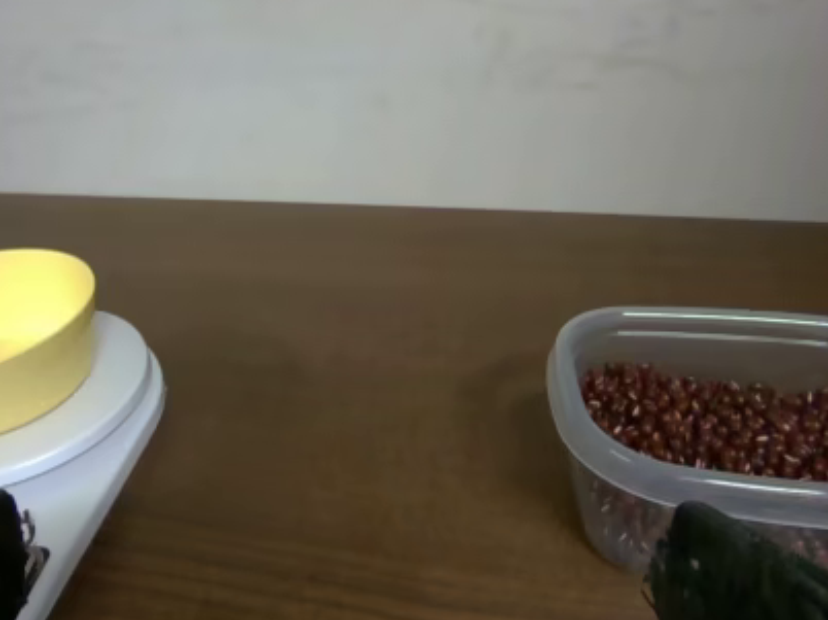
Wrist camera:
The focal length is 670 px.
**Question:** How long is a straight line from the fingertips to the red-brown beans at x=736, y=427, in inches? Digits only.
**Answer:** 10.3

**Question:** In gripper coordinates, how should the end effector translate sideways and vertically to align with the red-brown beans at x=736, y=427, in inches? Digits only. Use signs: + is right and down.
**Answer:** (6.6, 4.2)

